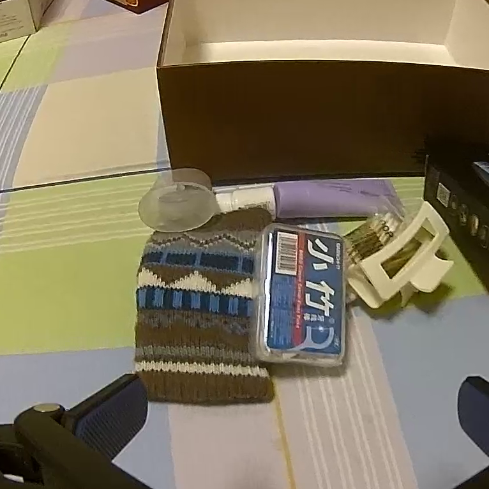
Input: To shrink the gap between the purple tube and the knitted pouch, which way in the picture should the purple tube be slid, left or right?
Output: Left.
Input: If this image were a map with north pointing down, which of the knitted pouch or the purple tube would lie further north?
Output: The knitted pouch.
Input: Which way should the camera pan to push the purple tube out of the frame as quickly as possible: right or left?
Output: Left.
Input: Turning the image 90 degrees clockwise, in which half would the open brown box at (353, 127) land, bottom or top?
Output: Bottom.
